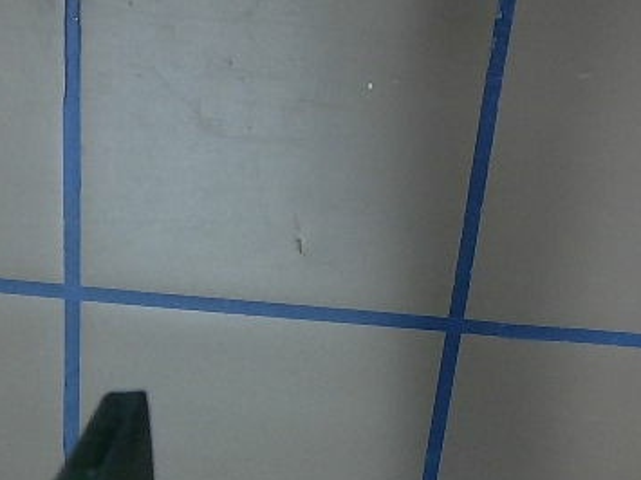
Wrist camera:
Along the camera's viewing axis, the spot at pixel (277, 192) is 49.6 cm out.
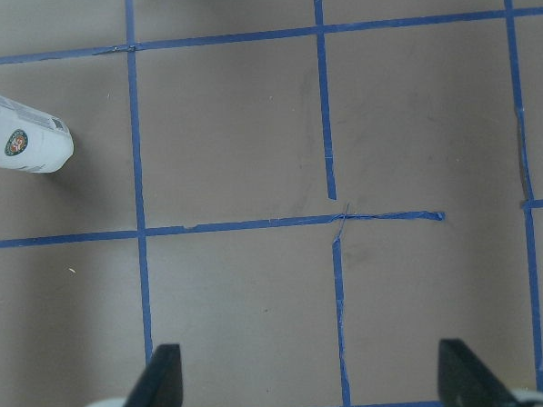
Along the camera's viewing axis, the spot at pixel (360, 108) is 52.3 cm out.
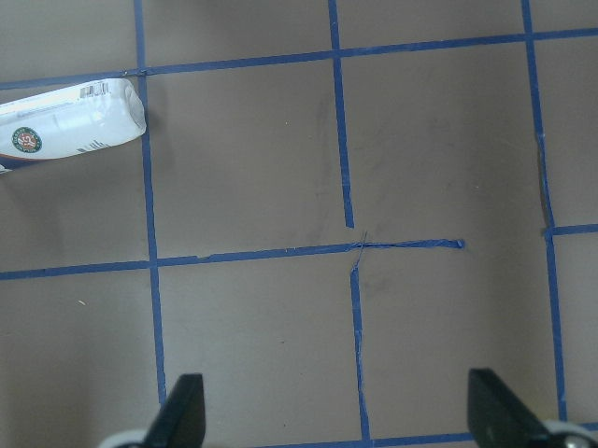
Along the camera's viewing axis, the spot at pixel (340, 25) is 53.0 cm out.
